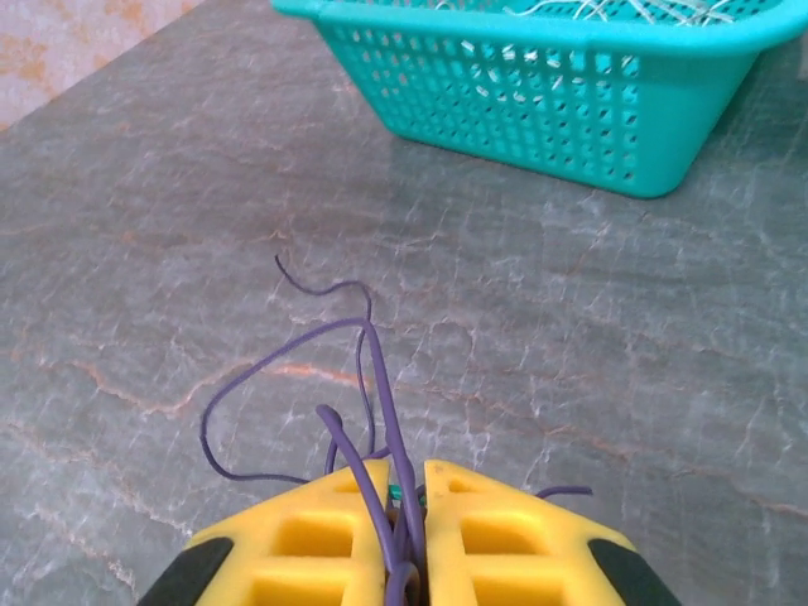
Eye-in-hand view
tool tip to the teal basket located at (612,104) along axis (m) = 0.15
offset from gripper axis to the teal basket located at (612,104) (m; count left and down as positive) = (-0.09, -0.06)
